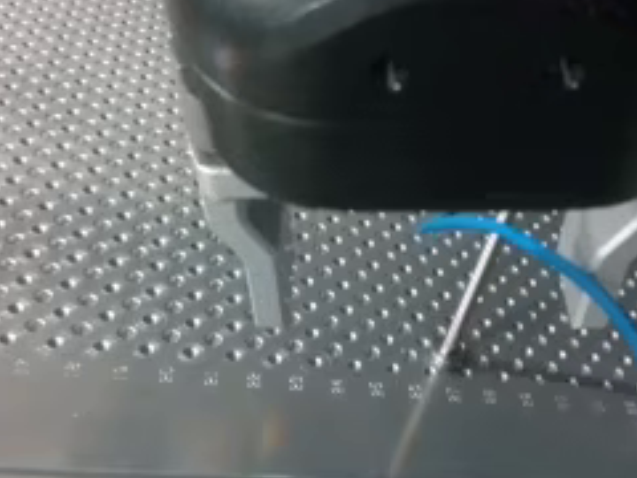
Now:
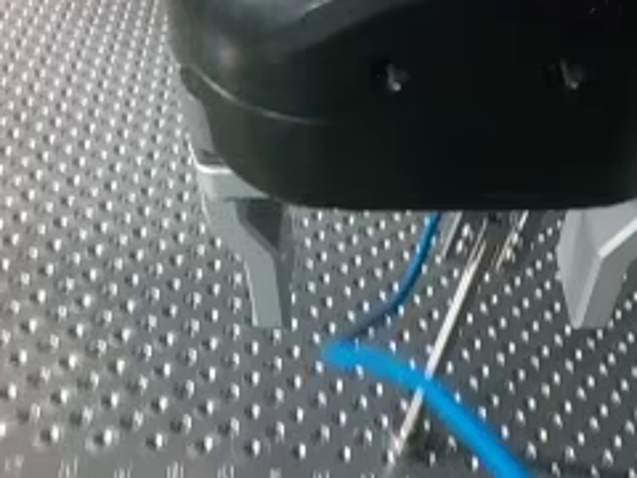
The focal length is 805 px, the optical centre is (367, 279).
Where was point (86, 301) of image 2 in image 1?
[162, 241]
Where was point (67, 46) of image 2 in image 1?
[116, 16]
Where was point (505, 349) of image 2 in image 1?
[527, 284]
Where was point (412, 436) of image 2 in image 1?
[451, 354]
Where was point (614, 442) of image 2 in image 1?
[624, 361]
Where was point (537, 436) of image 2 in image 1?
[557, 356]
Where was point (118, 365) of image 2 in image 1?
[195, 294]
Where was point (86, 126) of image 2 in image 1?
[142, 88]
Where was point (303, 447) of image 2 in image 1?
[359, 362]
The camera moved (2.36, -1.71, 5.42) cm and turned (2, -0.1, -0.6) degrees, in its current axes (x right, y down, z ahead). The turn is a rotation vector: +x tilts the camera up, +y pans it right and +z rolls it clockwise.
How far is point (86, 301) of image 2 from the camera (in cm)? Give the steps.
In image 1: (162, 241)
Lens distortion: small
Without the rotation = (162, 241) rotated by (-2, 0.1, 0.6) degrees = (164, 267)
Disparity in x = 164 − 86 = 78 px
Pixels from centre = 164 − 367 = -203 px
Depth = (focal length × move right − pixels from centre × move ahead) ÷ disparity = (805 × 2.36 − (-203) × 5.42) ÷ 78 = (1899.8 − (-1100.26)) ÷ 78 = 3000.06 ÷ 78 = 38.5 cm
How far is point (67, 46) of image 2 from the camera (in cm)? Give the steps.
In image 1: (116, 16)
Lens distortion: small
Without the rotation = (116, 16) rotated by (-2, 0.1, 0.6) degrees = (123, 44)
Disparity in x = 123 − 67 = 56 px
Pixels from centre = 123 − 367 = -244 px
Depth = (focal length × move right − pixels from centre × move ahead) ÷ disparity = (805 × 2.36 − (-244) × 5.42) ÷ 56 = (1899.8 − (-1322.48)) ÷ 56 = 3222.28 ÷ 56 = 57.5 cm
